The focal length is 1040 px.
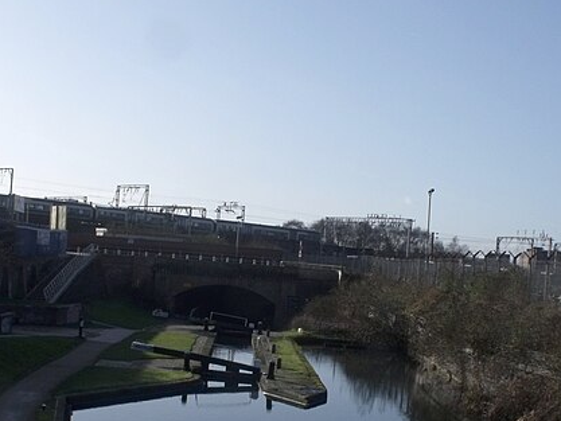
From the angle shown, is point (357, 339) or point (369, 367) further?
point (357, 339)

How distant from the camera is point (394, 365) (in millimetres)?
46464

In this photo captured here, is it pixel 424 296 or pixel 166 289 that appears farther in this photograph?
pixel 166 289

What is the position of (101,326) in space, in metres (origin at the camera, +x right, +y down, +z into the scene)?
(-8.25, 5.33, 47.37)

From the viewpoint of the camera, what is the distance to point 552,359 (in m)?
28.1

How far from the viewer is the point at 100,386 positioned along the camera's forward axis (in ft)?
92.4

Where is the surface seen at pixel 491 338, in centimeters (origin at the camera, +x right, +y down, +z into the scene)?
(653, 396, 3207)

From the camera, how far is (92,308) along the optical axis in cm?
5525

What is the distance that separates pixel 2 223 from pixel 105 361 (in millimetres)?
16799

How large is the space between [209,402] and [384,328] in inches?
855

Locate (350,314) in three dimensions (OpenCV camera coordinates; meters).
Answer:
(3.67, 5.44, 54.26)

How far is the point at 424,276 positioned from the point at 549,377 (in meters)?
25.6

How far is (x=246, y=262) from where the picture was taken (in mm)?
74687

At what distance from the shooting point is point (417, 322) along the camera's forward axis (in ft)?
154

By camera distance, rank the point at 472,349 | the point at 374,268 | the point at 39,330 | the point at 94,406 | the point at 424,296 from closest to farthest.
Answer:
1. the point at 94,406
2. the point at 472,349
3. the point at 39,330
4. the point at 424,296
5. the point at 374,268

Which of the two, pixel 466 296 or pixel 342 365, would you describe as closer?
pixel 466 296

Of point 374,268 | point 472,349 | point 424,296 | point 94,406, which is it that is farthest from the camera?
point 374,268

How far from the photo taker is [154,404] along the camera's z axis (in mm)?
29659

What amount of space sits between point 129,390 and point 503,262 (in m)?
20.1

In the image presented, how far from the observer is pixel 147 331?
47386mm

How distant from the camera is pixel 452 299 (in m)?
38.7

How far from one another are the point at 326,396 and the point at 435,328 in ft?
21.1

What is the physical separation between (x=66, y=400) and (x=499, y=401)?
12.3 metres
